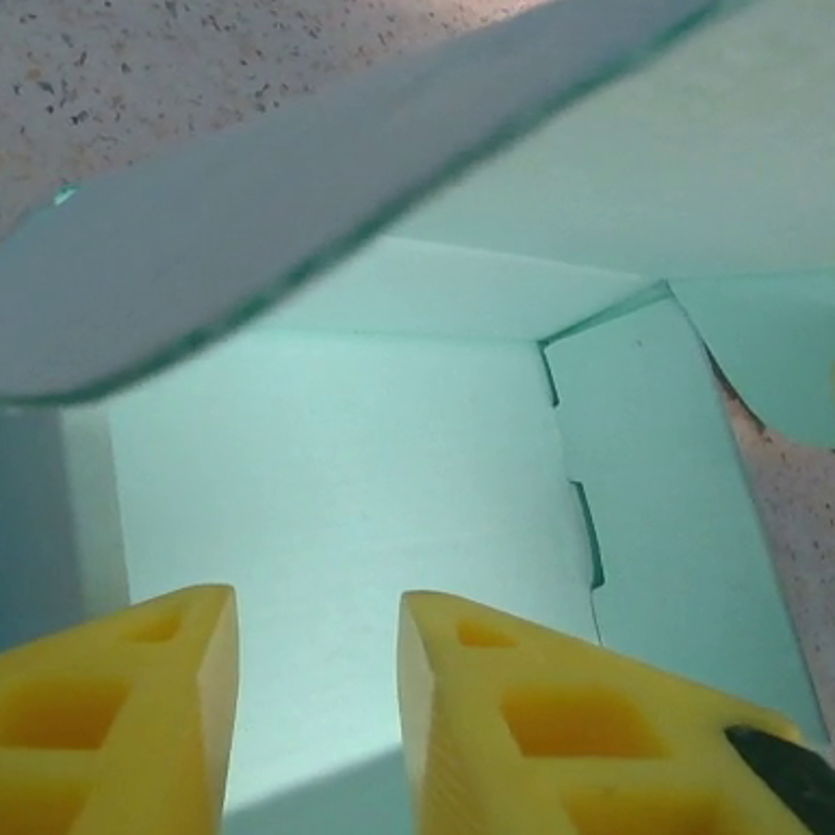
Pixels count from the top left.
Estimate the straight-line distance from the gripper tips to the paper box at pixel (x=341, y=356). Answer: 9.0cm
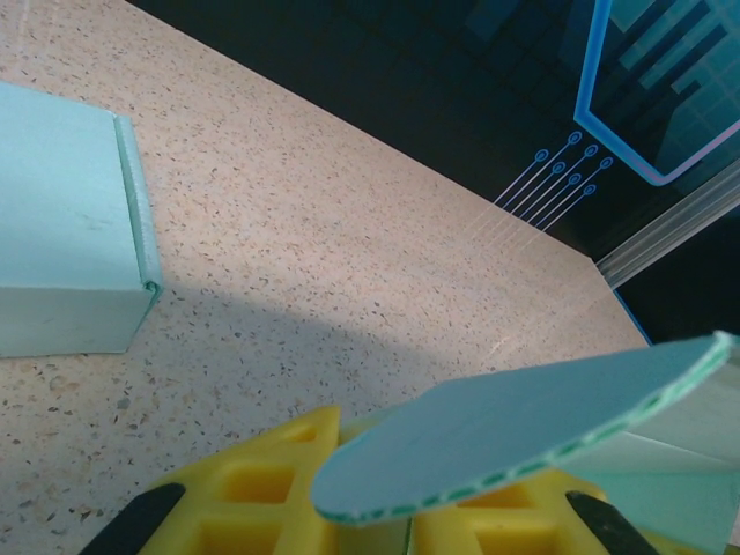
Estimate the straight-line distance from the gripper tips to the paper box at pixel (x=81, y=274). Answer: 11.7cm
